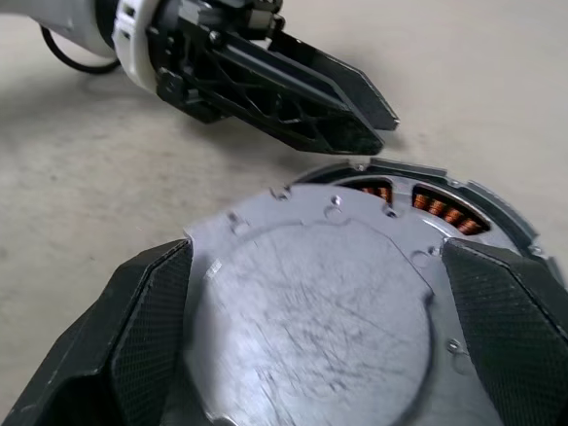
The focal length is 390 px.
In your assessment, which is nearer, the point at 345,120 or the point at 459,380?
the point at 459,380

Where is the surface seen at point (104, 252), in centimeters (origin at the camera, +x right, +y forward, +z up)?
(-6.9, 14.5, -1.5)

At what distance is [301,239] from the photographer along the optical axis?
0.10m

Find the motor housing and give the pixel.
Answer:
(450, 205)

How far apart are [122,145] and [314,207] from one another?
0.12 metres

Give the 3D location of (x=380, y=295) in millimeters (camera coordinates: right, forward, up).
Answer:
(23, 93, -20)

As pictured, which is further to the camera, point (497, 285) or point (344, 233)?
point (344, 233)

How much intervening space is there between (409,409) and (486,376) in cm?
1.8

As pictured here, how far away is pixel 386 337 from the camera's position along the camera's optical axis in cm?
8.7

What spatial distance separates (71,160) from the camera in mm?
179

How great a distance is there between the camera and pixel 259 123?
14.1 cm

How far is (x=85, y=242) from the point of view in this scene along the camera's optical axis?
0.486 ft

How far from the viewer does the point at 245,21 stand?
0.14 meters

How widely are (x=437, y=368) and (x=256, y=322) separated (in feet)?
0.13

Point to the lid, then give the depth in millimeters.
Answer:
(319, 331), 89 millimeters

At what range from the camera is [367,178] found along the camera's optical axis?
136mm

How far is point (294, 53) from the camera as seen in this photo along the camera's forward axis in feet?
0.56

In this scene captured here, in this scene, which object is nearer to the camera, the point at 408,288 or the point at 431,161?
the point at 408,288

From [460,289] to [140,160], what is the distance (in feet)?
0.47
